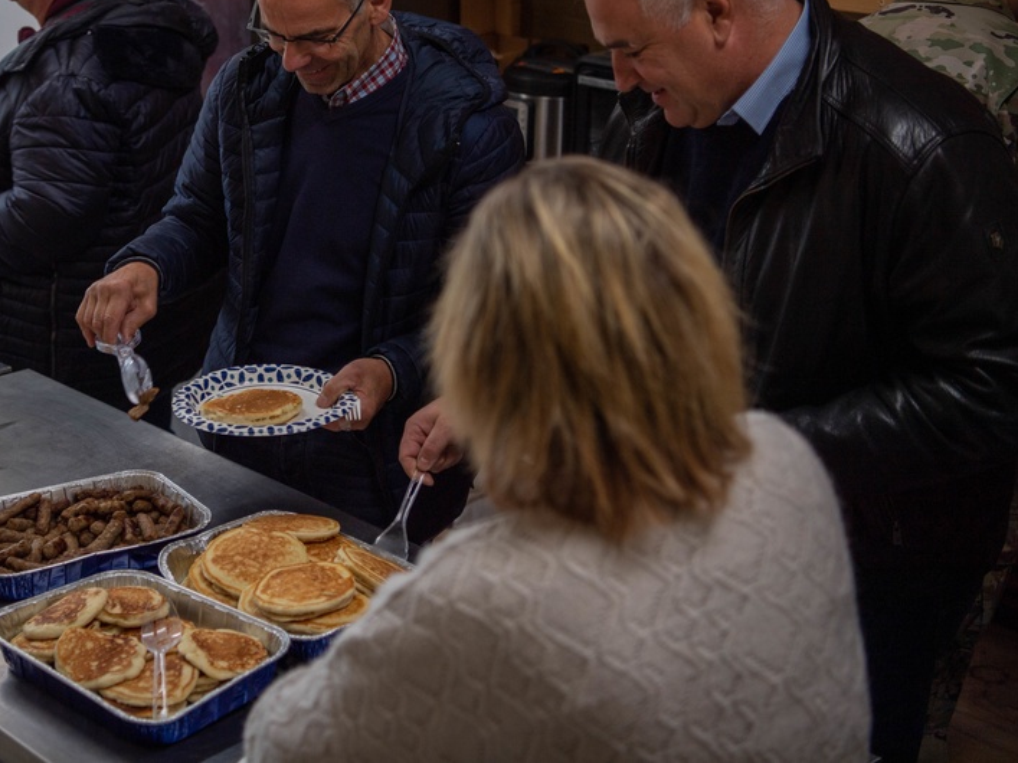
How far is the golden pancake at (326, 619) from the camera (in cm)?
184.5
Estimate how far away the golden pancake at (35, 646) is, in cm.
178.3
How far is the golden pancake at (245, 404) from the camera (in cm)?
236.9
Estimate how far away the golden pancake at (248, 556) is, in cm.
198.7
